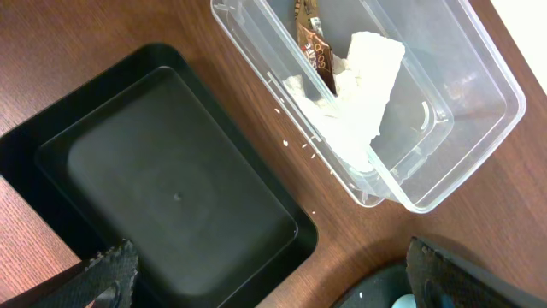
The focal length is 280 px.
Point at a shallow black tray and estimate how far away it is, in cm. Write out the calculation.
Position in the image: (132, 163)
Endpoints: (82, 257), (240, 133)
Size in pixels = sqrt((240 - 82)**2 + (257 - 133)**2) = 201 px
Physical size ~ 19.5 cm
Depth = focal length * physical size / size in pixels = 280 * 19.5 / 201 = 27.2 cm
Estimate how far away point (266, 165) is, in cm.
31.0
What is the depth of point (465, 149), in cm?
30.0
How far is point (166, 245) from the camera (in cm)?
30.2
